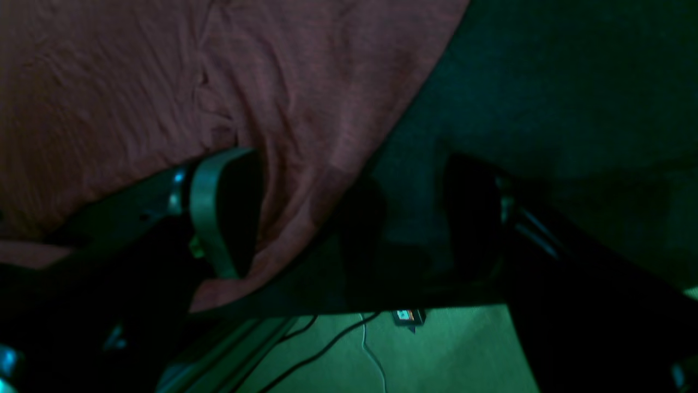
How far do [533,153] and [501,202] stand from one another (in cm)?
6.1

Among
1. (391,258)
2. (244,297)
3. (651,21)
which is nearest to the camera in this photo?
(651,21)

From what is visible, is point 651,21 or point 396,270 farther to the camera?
point 396,270

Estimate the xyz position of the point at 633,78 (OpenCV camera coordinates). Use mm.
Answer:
(95, -40, 99)

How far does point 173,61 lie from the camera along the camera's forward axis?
0.600 feet

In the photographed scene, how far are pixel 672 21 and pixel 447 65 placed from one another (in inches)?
2.71

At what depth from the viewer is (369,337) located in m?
1.08

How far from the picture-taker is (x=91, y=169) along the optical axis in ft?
0.81

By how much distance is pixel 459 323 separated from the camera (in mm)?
934

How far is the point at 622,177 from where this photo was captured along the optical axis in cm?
10.6

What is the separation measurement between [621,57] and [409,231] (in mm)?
101

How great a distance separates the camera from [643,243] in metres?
0.11

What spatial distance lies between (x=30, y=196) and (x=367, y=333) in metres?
1.00

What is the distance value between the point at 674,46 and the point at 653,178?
4.2 cm

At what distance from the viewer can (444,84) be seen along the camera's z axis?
0.406 ft

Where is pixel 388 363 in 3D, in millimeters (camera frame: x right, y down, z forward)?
(138, 600, 1077)

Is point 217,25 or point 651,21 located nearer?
point 651,21

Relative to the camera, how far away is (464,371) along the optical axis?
3.178ft

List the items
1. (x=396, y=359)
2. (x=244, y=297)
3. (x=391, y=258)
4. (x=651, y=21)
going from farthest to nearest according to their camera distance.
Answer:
(x=396, y=359), (x=244, y=297), (x=391, y=258), (x=651, y=21)

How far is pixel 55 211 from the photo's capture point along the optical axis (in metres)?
0.29

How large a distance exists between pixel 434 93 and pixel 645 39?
6.8 centimetres

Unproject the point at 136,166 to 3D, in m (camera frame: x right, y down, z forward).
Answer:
(-0.158, -0.023, 0.220)

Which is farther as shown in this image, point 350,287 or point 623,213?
point 350,287
